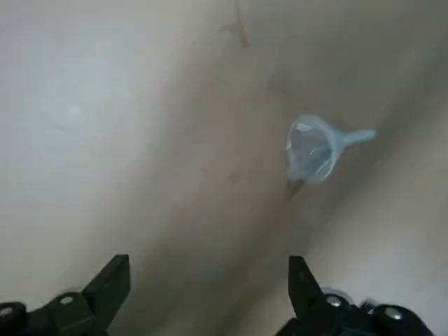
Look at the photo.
In the gripper's frame, the funnel at (x=315, y=147) sits relative to its pointing line, up or down, at 2 inches up.
Measured from the camera, the funnel at (x=315, y=147) is 16 inches away.
To bring the tool in line with the funnel at (x=315, y=147), nudge it right.
